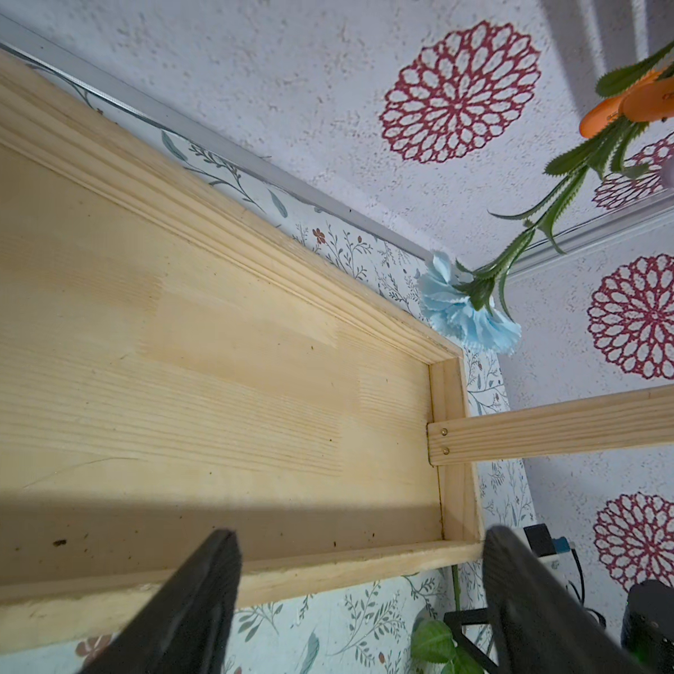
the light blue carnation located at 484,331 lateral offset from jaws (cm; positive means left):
-7.2
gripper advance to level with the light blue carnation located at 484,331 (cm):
15.1
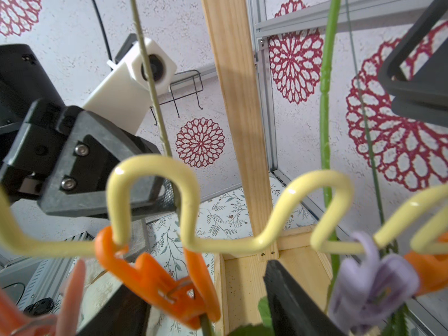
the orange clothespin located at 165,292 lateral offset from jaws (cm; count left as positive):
1.8
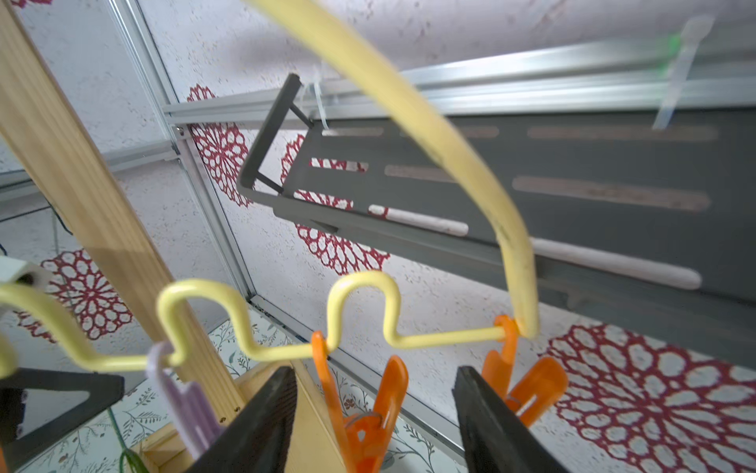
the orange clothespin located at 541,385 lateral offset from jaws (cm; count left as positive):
-6.8
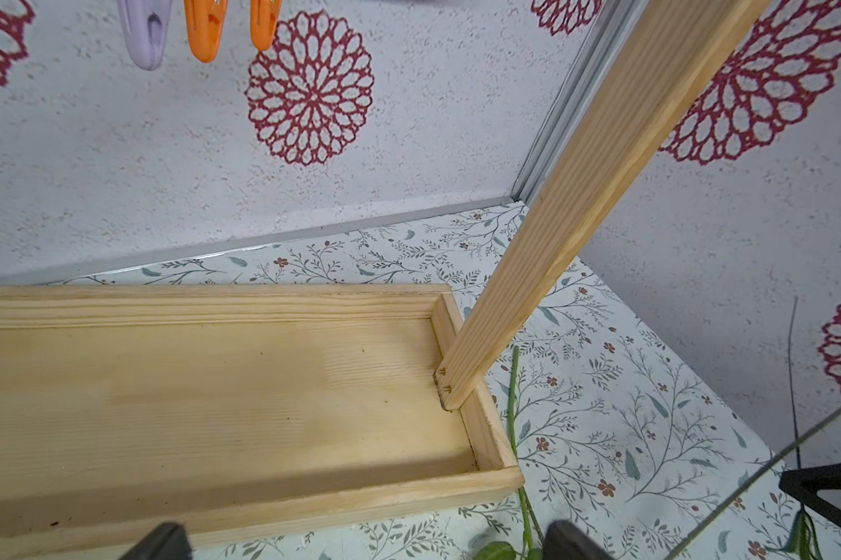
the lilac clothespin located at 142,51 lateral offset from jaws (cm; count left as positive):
11.7
